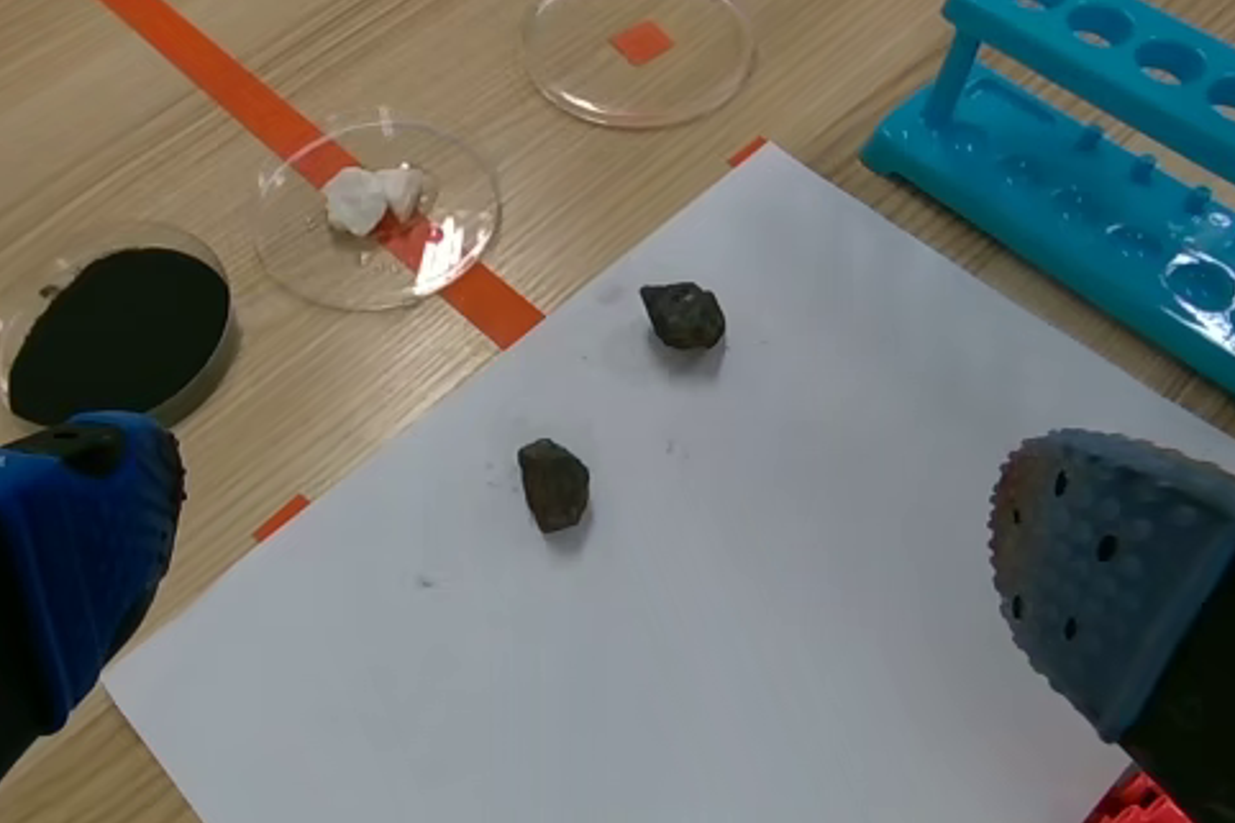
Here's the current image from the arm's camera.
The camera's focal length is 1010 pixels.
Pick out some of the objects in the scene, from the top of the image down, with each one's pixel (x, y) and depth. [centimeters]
- red plastic object: [644, 42]; 40.8 cm
- white chunk: [400, 185]; 36.4 cm
- white chunk: [357, 203]; 36.0 cm
- clear petri dish: [457, 221]; 36.8 cm
- dark rock: [685, 316]; 32.4 cm
- black powder: [134, 329]; 35.1 cm
- dark rock: [554, 483]; 29.7 cm

